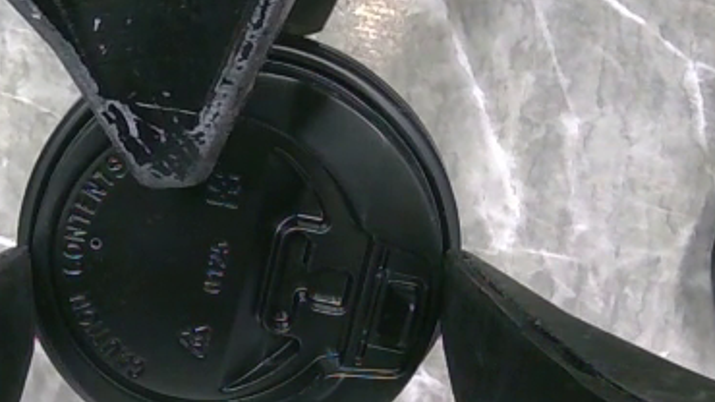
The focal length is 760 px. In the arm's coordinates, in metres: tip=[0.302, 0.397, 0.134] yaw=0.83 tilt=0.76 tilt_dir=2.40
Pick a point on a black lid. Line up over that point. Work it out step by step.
Black lid: pixel (242, 314)
Where the gripper would land: (237, 268)
Offset right in the image ≈ 0.001 m
Offset up in the image ≈ -0.009 m
Image right, in the arm's axes = (cos(yaw), sin(yaw)) = (cos(0.83), sin(0.83)) = (0.675, 0.738)
Image up, in the arm's axes = (-sin(yaw), cos(yaw)) = (-0.738, 0.675)
Move = offset right × image right + offset up × image up = 0.001 × (0.675, 0.738) + (-0.009) × (-0.738, 0.675) = (0.007, -0.005) m
New position = tip + move = (0.302, 0.397) + (0.007, -0.005) = (0.309, 0.392) m
Distance to move = √(0.007² + (-0.005)²) = 0.009 m
Lined up to begin with (within 0.02 m)? 0.009 < 0.02, so yes
